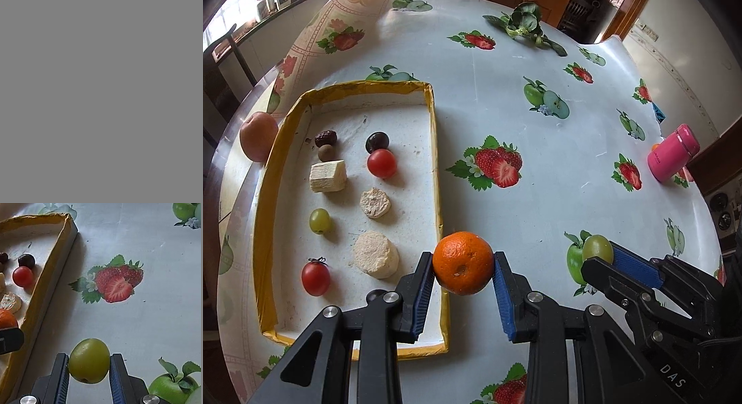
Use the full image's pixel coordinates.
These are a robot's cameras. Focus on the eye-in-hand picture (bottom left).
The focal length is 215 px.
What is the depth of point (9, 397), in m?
0.204
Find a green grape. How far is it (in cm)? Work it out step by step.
Location: (89, 360)
Edges: (88, 384), (90, 338)
Size in pixels = sqrt((90 - 88)^2 + (384 - 338)^2) = 46 px
Physical size ≈ 2.6 cm
Depth = focal length * physical size / size in pixels = 215 * 2.6 / 46 = 12.2 cm
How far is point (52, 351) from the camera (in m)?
0.238
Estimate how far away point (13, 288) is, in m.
0.316
